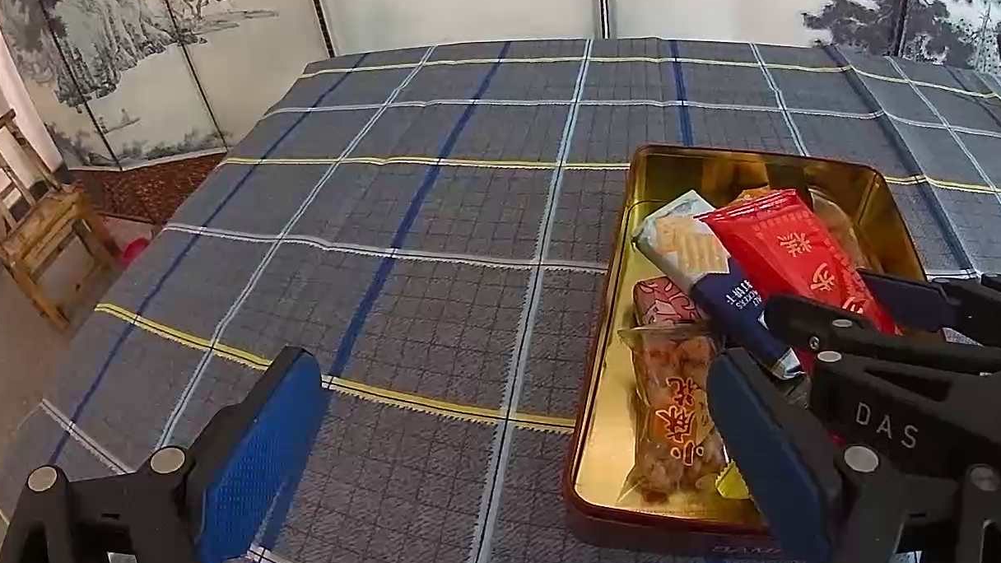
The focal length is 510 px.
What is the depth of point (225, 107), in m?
1.080
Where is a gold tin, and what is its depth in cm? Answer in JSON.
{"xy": [883, 211], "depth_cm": 26.2}
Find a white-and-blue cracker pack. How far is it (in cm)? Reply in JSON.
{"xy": [686, 242], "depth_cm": 26.1}
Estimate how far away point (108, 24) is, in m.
0.946
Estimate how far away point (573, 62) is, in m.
0.561
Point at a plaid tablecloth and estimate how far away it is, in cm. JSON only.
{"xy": [393, 246], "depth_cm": 35.2}
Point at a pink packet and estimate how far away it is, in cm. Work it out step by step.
Position in the image: (659, 300)
Endpoints: (633, 303), (688, 299)
Size in the image = √((688 − 633)² + (303 − 299)²) = 55 px
Real size ≈ 2.9 cm
Distance = focal length × real size / size in the image = 510 × 2.9 / 55 = 26.9 cm
